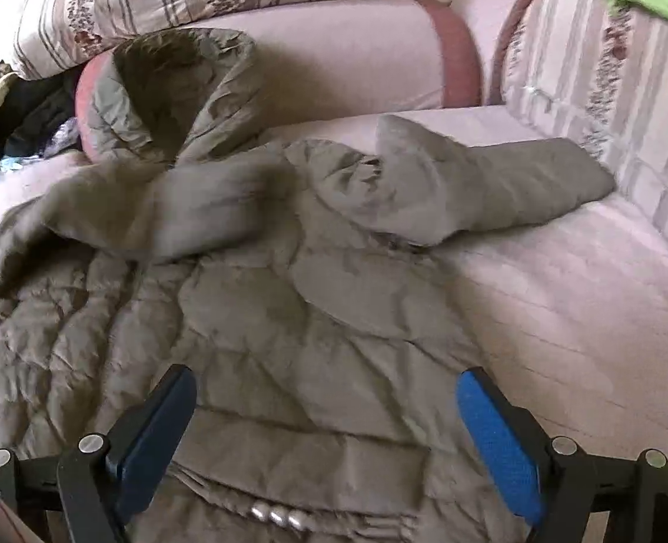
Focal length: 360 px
Ranking the spot at pixel (229, 416) and the spot at pixel (611, 278) by depth, the farther comes out as the spot at pixel (611, 278).
From the viewpoint of this photo, the spot at pixel (335, 469) is 17 cm away.
Along the camera's viewing axis, the spot at pixel (454, 542) is 13 cm out.
In this image, the spot at pixel (503, 86) is behind the spot at pixel (200, 388) by roughly 40 cm.
The Euclidean distance from the spot at pixel (274, 87) to the spot at pixel (611, 278) measures 57 cm.
